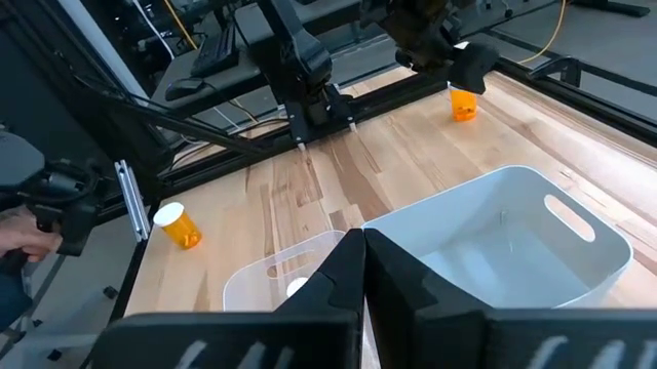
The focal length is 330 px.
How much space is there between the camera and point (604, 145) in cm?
43.1

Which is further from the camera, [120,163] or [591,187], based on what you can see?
[120,163]

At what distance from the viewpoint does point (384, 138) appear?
596 millimetres

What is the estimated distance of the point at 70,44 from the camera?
0.51m

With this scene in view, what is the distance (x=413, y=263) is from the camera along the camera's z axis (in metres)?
0.08

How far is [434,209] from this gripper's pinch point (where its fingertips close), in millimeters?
257

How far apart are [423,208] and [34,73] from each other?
0.60 meters

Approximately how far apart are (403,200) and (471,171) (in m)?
0.10

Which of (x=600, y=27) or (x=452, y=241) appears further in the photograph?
(x=600, y=27)

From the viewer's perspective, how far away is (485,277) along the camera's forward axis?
13.48 inches

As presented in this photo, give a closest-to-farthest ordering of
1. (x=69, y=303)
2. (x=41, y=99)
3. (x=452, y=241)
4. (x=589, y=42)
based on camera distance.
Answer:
(x=452, y=241) < (x=41, y=99) < (x=69, y=303) < (x=589, y=42)

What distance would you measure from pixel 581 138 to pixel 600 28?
2848 millimetres

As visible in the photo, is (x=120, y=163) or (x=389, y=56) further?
(x=389, y=56)

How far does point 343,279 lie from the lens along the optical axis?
0.07m

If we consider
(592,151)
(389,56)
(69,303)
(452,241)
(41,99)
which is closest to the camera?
(452,241)

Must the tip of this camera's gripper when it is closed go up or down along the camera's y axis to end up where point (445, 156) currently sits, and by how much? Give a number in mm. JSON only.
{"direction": "up", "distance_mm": 64}

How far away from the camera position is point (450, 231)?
37.0 cm

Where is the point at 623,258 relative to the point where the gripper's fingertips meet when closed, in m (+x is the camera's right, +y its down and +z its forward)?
(0.206, 0.037, 0.138)

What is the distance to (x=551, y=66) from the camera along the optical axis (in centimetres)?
56.2

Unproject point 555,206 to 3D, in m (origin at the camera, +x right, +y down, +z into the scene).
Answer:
(0.217, 0.021, 0.325)

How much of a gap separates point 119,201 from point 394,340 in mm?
761

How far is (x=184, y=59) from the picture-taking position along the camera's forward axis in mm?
1294

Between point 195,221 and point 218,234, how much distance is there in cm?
7.4

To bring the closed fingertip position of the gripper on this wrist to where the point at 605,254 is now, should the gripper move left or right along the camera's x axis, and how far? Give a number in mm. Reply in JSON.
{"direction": "right", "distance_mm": 210}

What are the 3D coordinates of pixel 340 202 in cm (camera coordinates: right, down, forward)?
(0.7, 2.5, 50.0)

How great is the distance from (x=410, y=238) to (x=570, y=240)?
148mm

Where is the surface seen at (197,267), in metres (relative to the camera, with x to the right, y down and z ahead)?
(-0.202, 0.119, 0.484)
